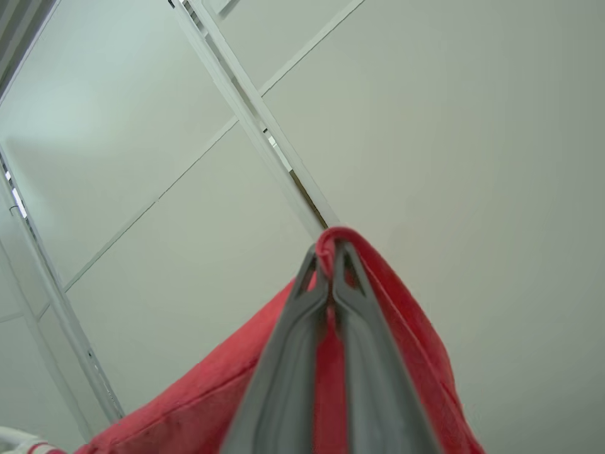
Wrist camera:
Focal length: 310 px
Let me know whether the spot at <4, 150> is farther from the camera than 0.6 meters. yes
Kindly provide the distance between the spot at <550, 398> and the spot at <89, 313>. roughly 1.387 meters
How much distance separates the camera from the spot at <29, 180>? About 1.266 meters.
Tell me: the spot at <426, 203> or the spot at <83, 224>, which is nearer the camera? The spot at <426, 203> is the nearer one.
